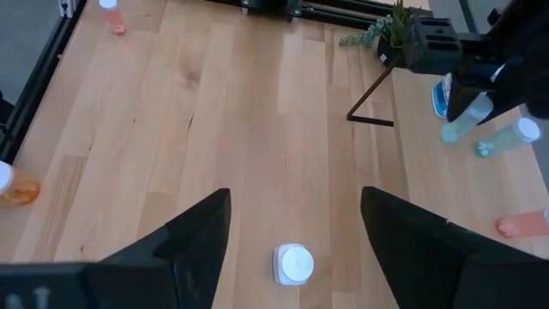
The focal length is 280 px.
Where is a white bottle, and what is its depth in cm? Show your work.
Position in the image: (294, 263)
Edge pixels: (292, 243), (292, 285)
Apparent size = 285 - 243 = 42 px
Actual size ≈ 4.7 cm
Distance = focal length · actual size / apparent size = 280 · 4.7 / 42 = 31.3 cm
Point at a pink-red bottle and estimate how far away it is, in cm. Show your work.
Position in the image: (523, 225)
Edge pixels: (521, 214), (526, 237)
Apparent size = √((526 - 521)² + (237 - 214)²) = 24 px
Actual size ≈ 2.4 cm
Distance = focal length · actual size / apparent size = 280 · 2.4 / 24 = 28.0 cm
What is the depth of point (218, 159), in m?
0.449
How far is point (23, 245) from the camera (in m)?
0.359
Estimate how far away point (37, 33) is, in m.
0.487
